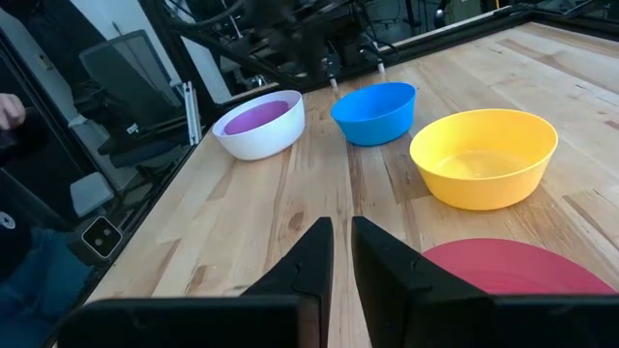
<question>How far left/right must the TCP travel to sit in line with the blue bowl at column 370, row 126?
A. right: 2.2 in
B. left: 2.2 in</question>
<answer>A</answer>
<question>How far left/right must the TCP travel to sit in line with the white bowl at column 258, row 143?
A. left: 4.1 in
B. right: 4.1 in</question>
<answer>A</answer>
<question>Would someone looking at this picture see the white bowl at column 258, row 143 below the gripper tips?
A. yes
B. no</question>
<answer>B</answer>
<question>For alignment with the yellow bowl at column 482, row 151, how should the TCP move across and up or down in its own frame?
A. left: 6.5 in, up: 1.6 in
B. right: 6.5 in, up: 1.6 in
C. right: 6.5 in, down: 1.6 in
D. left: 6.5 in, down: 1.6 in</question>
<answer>C</answer>
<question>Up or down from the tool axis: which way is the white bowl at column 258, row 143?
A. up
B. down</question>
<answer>B</answer>
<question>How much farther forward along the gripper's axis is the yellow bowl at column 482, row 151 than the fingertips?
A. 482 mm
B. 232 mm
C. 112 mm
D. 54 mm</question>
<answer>B</answer>
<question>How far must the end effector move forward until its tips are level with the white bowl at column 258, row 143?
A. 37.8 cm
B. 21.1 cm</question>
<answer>A</answer>
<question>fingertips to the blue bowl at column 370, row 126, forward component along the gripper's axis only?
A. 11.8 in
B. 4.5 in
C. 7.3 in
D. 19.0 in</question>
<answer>A</answer>
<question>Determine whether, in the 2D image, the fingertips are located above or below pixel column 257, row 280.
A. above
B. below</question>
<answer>A</answer>
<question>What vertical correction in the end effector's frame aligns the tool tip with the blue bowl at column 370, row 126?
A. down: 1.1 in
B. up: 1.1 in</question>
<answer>A</answer>
